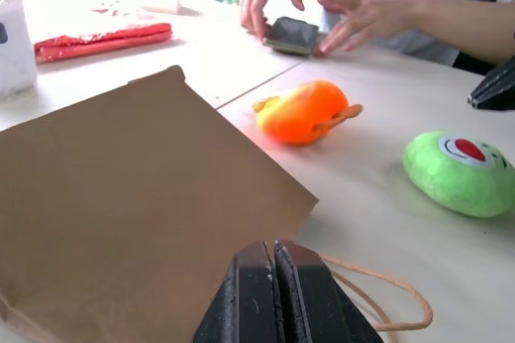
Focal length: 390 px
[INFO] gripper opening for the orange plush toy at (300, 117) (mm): 53
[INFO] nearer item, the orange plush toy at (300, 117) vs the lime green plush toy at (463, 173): lime green plush toy
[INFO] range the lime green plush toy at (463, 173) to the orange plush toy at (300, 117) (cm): 14.4
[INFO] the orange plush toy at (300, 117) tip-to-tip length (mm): 88
